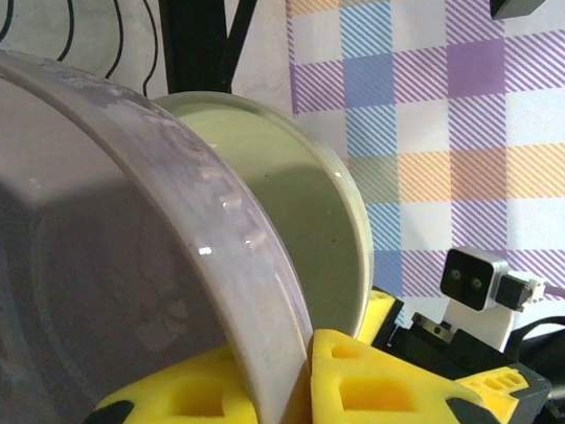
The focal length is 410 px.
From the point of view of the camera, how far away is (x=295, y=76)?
0.758m

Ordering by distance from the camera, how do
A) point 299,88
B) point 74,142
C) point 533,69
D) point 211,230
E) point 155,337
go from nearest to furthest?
point 211,230, point 74,142, point 155,337, point 533,69, point 299,88

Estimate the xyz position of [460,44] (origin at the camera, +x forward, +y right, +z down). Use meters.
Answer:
(0.671, 0.297, -0.279)

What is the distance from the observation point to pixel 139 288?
126 mm

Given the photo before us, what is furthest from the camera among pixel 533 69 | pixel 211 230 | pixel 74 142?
pixel 533 69

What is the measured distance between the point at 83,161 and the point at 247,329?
0.075m

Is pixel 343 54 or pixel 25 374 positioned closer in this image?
pixel 25 374

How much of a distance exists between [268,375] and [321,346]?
0.019 meters

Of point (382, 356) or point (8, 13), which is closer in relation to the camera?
point (382, 356)

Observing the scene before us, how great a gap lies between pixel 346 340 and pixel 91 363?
0.316 ft

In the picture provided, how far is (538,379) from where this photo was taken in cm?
26.1

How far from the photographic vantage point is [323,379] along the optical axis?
0.228 ft

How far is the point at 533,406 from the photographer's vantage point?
24.7 centimetres

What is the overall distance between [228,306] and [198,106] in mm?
152

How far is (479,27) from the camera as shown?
658 mm

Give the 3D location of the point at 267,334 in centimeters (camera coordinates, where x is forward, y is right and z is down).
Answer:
(6.8, -0.2, 2.0)

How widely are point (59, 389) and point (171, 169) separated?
113mm

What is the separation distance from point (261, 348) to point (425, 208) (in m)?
0.712

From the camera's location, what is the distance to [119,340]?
0.134m

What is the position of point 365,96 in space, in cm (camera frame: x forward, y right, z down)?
(72.9, 14.9, -20.6)

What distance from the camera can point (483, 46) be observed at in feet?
2.169

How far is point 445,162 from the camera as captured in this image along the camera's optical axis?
70.7cm

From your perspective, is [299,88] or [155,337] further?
[299,88]
